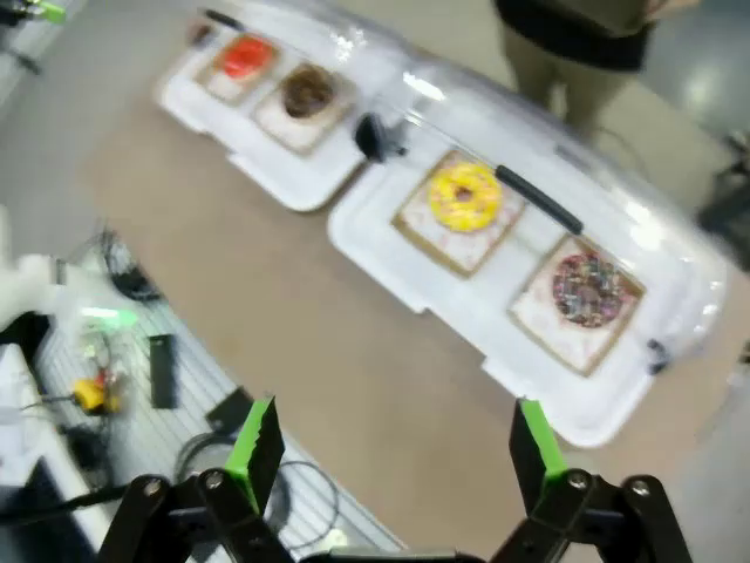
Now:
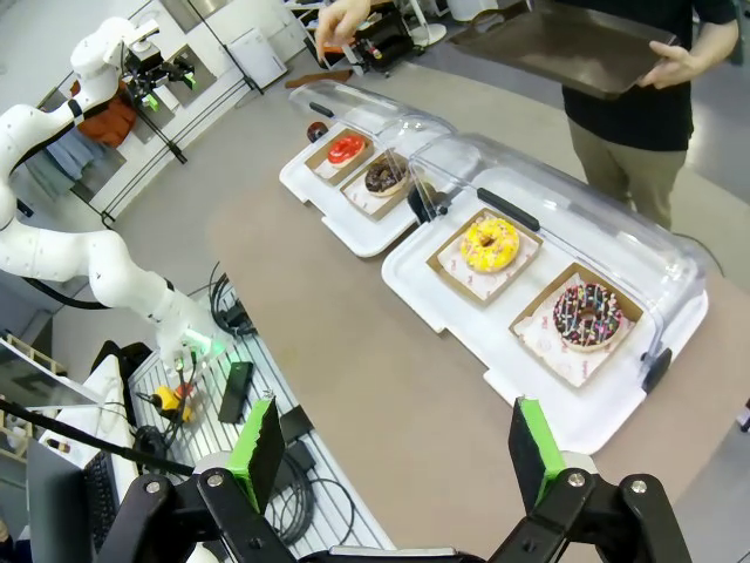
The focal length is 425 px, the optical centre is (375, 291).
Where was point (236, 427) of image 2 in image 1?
[174, 412]
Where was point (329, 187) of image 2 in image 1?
[233, 111]
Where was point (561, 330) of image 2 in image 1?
[565, 311]
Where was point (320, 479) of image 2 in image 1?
[289, 462]
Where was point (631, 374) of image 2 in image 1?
[636, 356]
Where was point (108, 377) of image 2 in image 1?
[15, 373]
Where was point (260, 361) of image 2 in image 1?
[183, 333]
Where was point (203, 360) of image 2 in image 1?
[115, 336]
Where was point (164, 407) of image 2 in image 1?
[90, 405]
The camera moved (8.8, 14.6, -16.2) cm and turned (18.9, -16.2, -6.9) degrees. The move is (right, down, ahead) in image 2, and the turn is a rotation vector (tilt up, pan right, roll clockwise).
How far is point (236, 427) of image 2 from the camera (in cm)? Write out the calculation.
Match in image 1: (174, 412)
Lens distortion: too large to triangulate
Estimated depth ≈ 89.5 cm
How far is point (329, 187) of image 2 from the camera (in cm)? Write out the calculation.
Match in image 1: (233, 111)
Lens distortion: too large to triangulate
Estimated depth ≈ 93.2 cm
